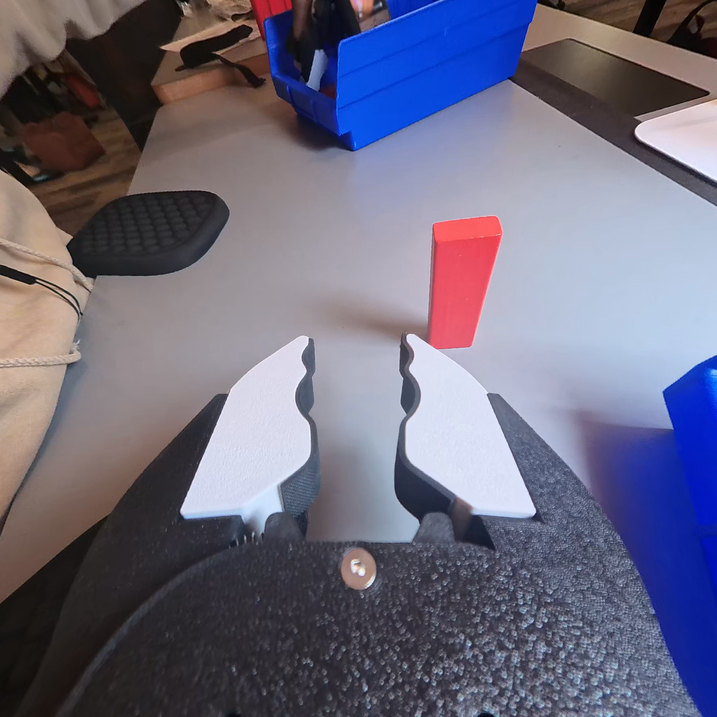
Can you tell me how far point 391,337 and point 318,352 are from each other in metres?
0.056

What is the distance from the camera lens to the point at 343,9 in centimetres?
32.4

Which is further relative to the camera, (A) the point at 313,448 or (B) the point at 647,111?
(B) the point at 647,111

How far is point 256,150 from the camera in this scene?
1.414 ft

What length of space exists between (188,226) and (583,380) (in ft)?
1.231

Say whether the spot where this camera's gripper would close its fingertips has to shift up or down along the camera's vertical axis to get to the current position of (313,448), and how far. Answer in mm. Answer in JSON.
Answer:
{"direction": "down", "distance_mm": 31}

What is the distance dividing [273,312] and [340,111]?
0.255 metres

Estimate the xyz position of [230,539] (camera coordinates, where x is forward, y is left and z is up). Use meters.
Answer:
(0.058, 0.025, -0.035)

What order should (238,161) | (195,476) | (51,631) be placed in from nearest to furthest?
(195,476)
(51,631)
(238,161)

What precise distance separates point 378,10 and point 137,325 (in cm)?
41.5

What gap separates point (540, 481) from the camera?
67 millimetres

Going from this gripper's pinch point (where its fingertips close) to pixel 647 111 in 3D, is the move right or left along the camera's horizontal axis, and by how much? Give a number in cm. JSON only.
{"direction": "right", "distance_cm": 31.1}

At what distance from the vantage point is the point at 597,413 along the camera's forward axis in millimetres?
174

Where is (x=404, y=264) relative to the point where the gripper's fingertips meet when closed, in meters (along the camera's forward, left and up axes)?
(0.119, -0.040, 0.074)

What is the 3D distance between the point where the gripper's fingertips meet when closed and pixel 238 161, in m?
0.420

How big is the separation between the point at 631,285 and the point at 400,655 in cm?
27.4

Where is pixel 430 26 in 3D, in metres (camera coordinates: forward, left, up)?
(0.317, -0.076, 0.350)

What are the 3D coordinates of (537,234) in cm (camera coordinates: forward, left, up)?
(25.6, -15.2, 10.5)

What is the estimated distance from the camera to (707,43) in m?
1.343

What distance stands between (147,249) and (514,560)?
0.378 m

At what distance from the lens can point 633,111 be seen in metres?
0.329

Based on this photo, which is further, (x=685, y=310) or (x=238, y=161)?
(x=238, y=161)

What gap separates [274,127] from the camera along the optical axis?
0.464 metres

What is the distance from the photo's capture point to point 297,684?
0.039 m

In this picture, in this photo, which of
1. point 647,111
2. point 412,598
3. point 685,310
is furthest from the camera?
point 647,111

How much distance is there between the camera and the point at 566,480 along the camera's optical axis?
0.223ft
